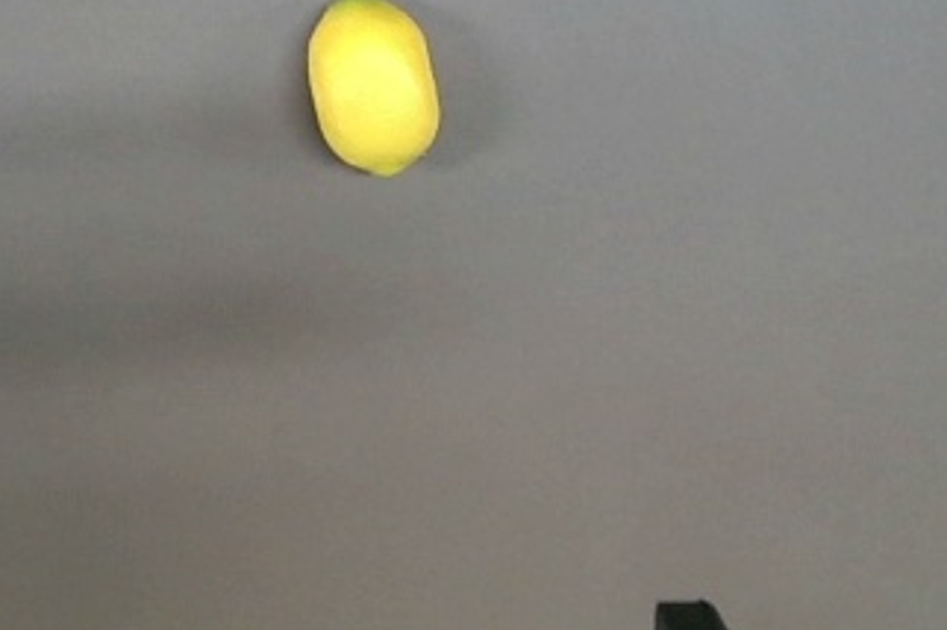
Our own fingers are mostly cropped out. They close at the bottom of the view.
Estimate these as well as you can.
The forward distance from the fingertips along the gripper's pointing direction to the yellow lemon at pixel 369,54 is 14.6 in.
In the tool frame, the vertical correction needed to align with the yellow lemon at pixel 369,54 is 3.4 in up.
